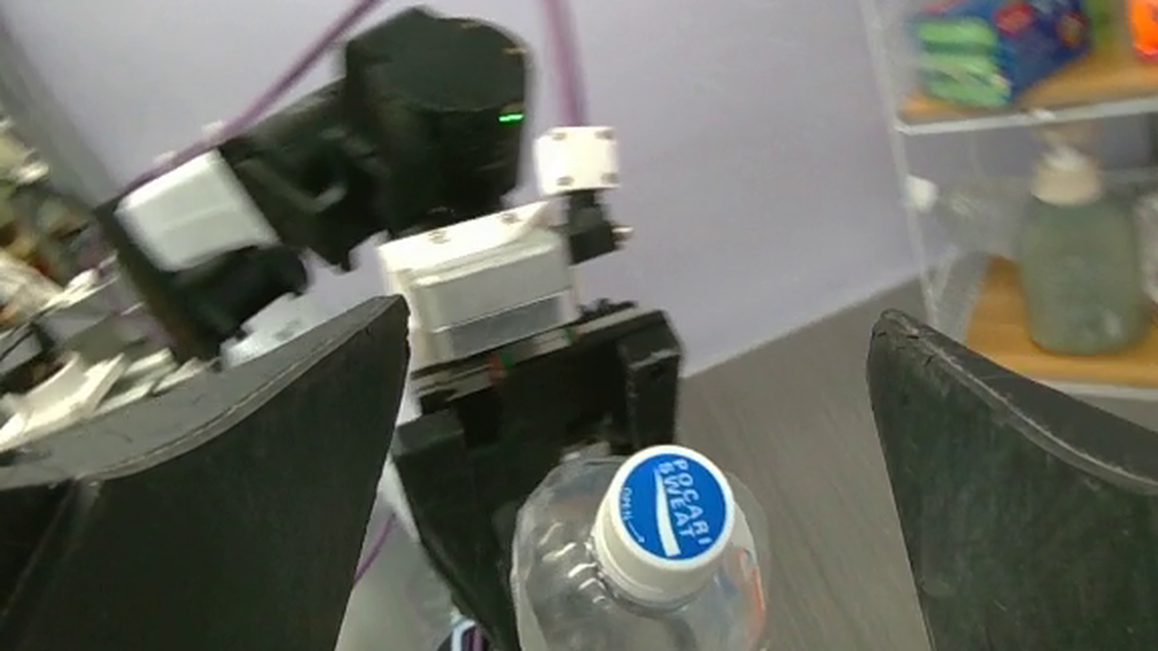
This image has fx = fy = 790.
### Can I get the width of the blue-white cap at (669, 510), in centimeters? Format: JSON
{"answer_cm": 2.8}

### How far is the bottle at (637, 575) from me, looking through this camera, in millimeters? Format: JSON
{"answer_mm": 171}

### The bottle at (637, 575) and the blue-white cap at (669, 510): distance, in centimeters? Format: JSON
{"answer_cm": 1.5}

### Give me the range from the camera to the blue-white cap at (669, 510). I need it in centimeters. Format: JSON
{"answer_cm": 17.3}

